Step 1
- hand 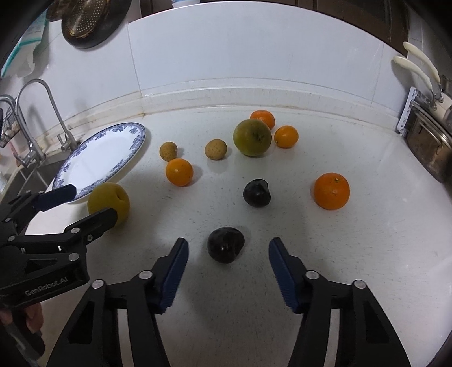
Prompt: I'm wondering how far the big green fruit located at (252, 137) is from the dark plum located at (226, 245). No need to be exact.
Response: 13 centimetres.

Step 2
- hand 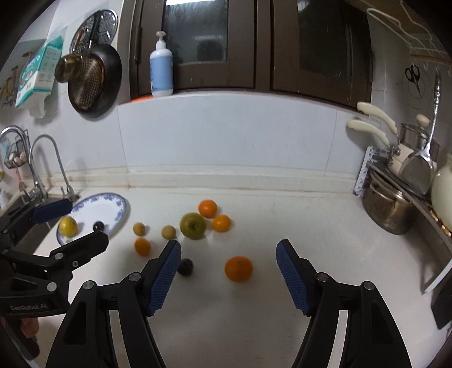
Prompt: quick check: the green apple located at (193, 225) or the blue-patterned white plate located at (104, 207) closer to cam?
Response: The green apple.

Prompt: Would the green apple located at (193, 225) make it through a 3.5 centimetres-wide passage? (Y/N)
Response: N.

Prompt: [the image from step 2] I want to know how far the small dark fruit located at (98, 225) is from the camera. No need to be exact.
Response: 29 centimetres.

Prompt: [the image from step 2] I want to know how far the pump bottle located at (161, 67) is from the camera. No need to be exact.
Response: 32 centimetres.

